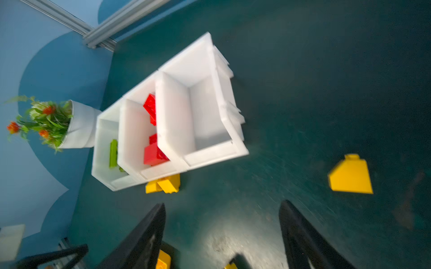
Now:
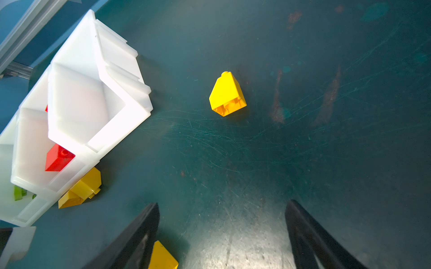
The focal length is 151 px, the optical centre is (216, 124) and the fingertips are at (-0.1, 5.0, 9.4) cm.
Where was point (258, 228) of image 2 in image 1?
out of view
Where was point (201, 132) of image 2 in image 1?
[298, 189]
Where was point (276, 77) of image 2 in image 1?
[414, 176]
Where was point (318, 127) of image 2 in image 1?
out of view
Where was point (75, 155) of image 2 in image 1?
[170, 160]
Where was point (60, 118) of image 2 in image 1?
[167, 130]
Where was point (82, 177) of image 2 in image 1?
[169, 177]
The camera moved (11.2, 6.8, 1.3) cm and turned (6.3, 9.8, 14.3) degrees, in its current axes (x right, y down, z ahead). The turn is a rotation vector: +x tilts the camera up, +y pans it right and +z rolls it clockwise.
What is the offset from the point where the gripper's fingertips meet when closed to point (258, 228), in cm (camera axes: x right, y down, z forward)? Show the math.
In image 1: out of view, so can't triangulate
Depth: about 14.8 cm
Right of the camera: about 4.2 cm
Down from the camera: about 9.5 cm
From the fingertips = (right, down, depth) - fingertips = (4.2, 9.5, 14.8) - (-0.1, 5.0, 9.4) = (4.3, 4.5, 5.4) cm
If I closed now, would that point be between the fingertips? no
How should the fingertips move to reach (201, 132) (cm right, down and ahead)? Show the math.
In image 1: (298, 189)
Lens distortion: small
With the camera's turn undone = (298, 189) rotated by (-6.3, -9.8, -14.3) degrees = (285, 184)
Shift in x = 285 - 201 = 84 px
Pixels from centre = 285 - 216 = 69 px
Depth = (focal length * move right - pixels from centre * move ahead) / shift = (151 * 11.2 - 69 * 1.3) / 84 = (1691.2 - 89.7) / 84 = 1601.5 / 84 = 19.1 cm
Right of the camera = (x - centre x) * depth / focal length = (201 - 216) * 19.1 / 151 = -1.9 cm
Down from the camera = (y - centre y) * depth / focal length = (132 - 124) * 19.1 / 151 = 1.0 cm
From the fingertips = (right, down, depth) - fingertips = (-1.9, 1.0, 19.1) - (-0.1, 5.0, 9.4) = (-1.8, -4.0, 9.7) cm
If I closed now, would that point be between the fingertips? no
